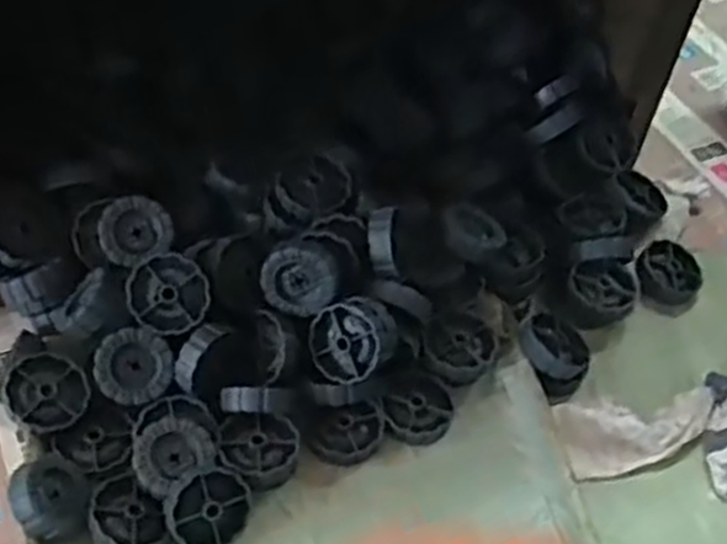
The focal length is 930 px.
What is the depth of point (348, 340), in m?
0.46
